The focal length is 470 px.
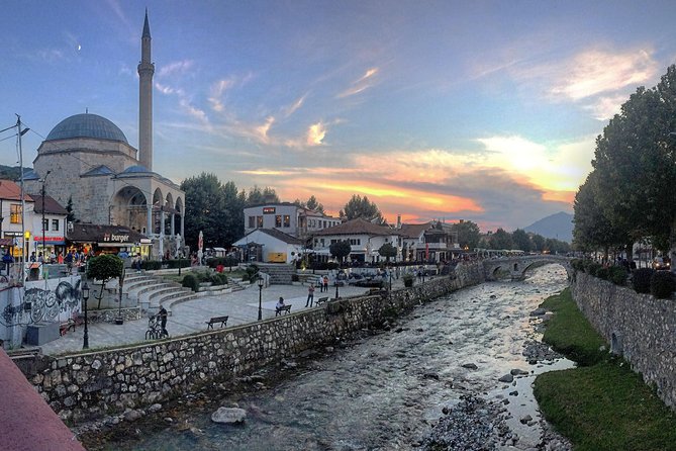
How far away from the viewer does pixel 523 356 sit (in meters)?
24.5

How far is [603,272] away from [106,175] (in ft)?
190

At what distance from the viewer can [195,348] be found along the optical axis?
732 inches

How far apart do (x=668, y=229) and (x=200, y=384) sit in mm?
21135

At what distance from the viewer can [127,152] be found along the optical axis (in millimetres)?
70188

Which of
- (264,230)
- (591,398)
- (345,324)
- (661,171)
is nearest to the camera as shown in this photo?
(591,398)

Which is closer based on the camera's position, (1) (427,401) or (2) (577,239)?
(1) (427,401)

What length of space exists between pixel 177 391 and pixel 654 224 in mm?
20898

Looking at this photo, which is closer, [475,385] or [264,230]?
[475,385]

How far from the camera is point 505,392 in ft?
60.7

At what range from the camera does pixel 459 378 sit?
67.7ft

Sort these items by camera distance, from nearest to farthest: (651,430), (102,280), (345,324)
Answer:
(651,430) < (102,280) < (345,324)

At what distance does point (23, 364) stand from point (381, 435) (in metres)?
10.7

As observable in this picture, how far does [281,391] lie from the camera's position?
18328 millimetres

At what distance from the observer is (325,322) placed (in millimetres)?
28938

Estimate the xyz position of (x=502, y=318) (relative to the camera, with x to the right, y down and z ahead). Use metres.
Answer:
(13.40, 7.52, 38.41)

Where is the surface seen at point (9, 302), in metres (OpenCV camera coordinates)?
(-11.78, 2.77, 16.94)

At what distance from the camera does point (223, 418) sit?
1516cm

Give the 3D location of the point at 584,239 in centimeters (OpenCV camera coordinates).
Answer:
(2063, 114, 3950)

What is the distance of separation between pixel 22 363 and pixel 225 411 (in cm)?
608

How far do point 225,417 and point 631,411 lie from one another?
39.6ft

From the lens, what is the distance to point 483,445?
45.1ft

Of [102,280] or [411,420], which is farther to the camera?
[102,280]
